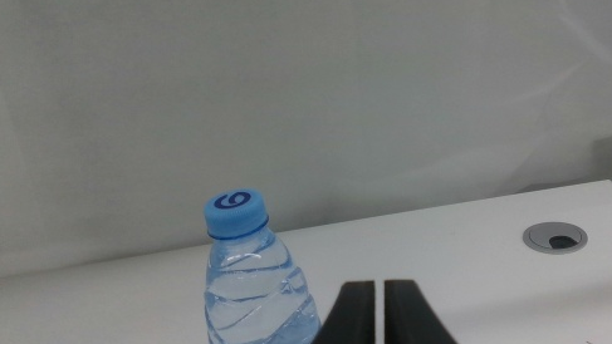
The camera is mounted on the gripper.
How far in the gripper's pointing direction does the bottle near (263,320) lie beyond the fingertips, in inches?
5.7 inches
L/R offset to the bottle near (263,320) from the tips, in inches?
2.2 inches left
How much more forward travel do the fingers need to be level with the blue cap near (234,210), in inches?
5.9 inches
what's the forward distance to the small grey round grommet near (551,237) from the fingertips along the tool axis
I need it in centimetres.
38.1 centimetres
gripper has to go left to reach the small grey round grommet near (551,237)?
No
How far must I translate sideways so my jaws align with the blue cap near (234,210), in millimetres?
68 millimetres left
